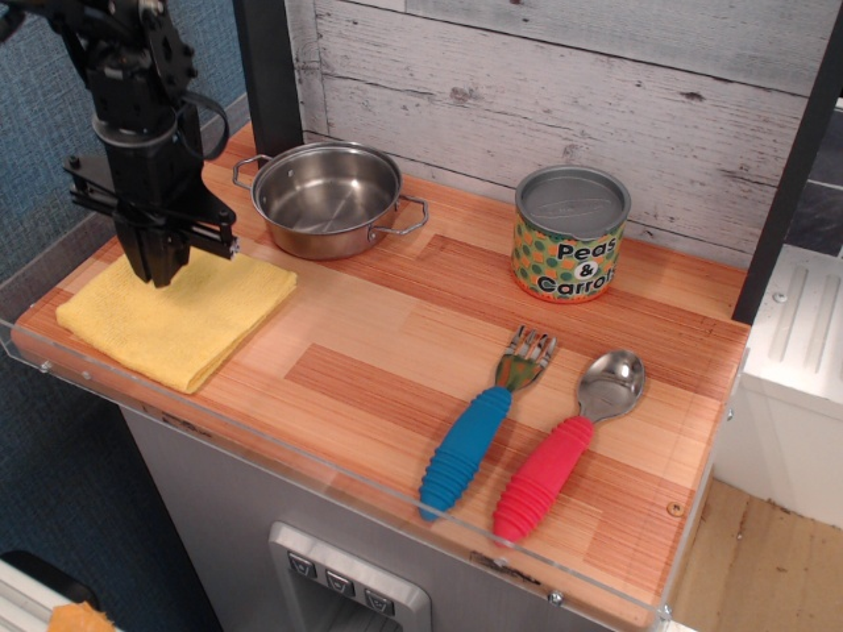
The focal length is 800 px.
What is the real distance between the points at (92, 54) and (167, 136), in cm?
5.0
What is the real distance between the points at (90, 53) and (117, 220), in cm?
9.4
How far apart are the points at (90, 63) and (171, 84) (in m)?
0.037
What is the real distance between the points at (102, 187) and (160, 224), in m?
0.036
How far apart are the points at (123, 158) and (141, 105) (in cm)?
3.9
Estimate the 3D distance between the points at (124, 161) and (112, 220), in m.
0.047
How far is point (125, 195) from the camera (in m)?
0.430
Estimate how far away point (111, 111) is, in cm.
38.6
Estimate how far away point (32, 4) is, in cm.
28.0
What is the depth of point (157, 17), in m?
0.359
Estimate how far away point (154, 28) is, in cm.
35.1
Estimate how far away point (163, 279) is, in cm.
46.9
